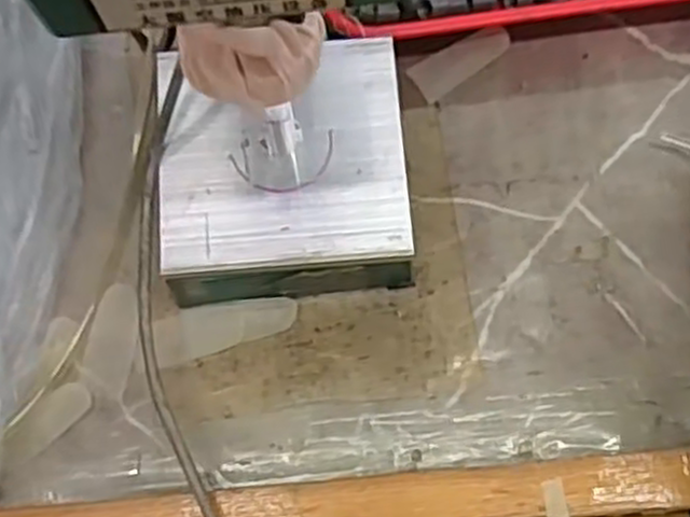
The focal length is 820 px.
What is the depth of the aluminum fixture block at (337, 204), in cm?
42.5
